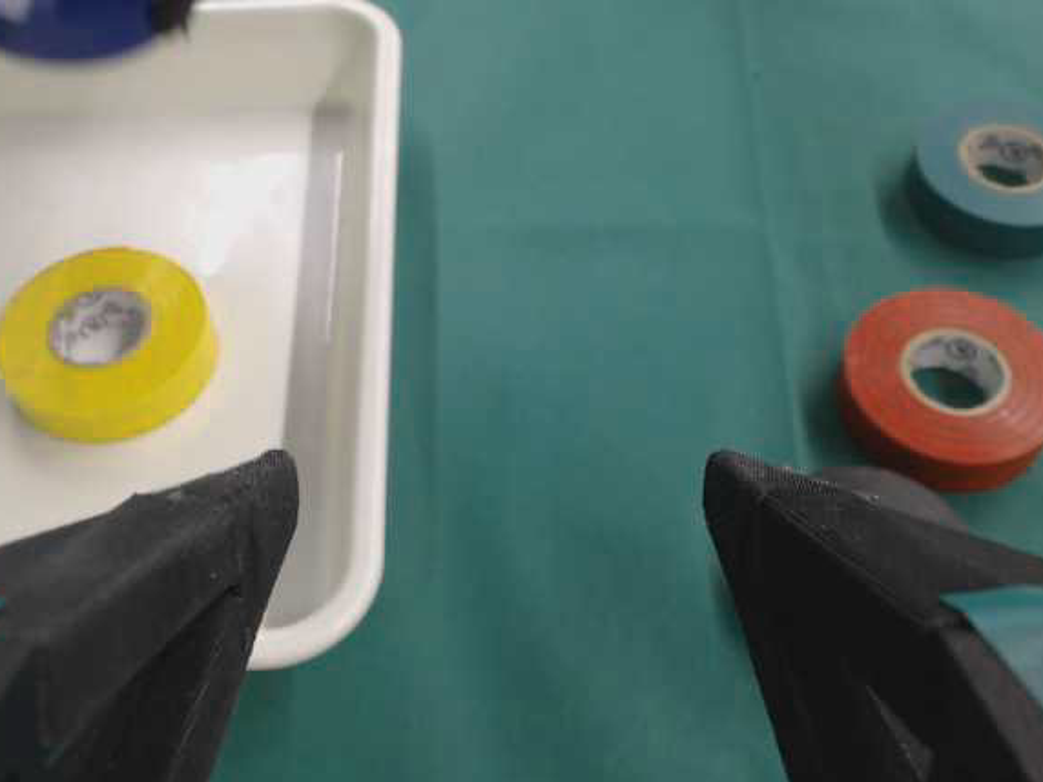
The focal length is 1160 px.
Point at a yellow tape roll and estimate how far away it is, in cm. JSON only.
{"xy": [106, 341], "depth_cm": 42.3}
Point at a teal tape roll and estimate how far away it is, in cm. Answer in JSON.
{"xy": [994, 181], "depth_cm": 46.0}
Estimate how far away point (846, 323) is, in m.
0.43
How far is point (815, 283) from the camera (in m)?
0.44
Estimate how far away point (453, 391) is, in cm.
41.6
